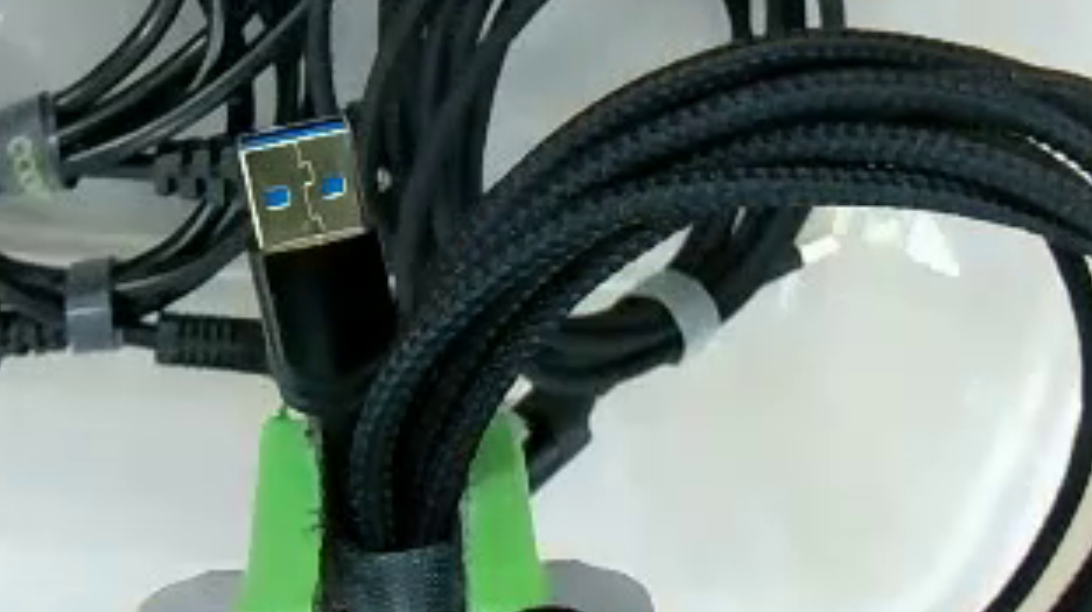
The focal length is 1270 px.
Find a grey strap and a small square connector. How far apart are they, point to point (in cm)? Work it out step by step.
Grey strap: pixel (22, 131), depth ≈ 25.2 cm
Small square connector: pixel (302, 176), depth ≈ 13.5 cm
Difference in the image plane ≈ 6.7 cm
Depth difference = 25.2 - 13.5 = 11.7 cm
Straight-line distance = √(difference in the image plane² + depth difference²) = √(6.7² + 11.7²) = 13.5 cm
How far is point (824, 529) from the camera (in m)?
0.270
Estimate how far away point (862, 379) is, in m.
0.289
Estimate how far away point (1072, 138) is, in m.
0.127
